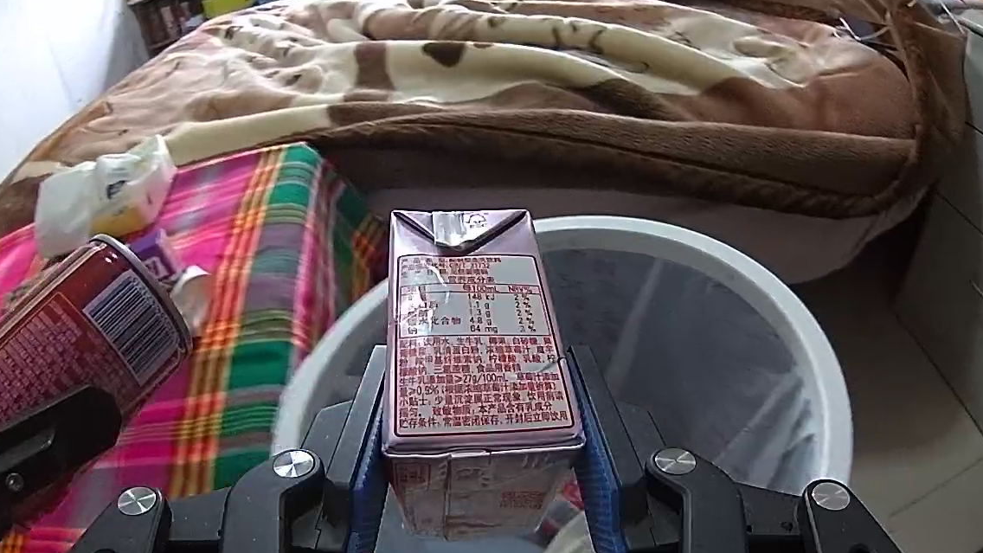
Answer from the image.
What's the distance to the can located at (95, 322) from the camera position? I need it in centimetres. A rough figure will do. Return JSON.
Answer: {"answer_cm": 11}
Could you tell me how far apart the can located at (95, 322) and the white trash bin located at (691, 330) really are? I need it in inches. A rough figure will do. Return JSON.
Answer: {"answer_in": 10}
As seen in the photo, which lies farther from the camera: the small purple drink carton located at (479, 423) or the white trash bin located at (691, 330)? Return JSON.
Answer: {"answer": "white trash bin"}
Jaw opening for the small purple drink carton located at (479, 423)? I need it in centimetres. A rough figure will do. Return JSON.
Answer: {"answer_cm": 3}
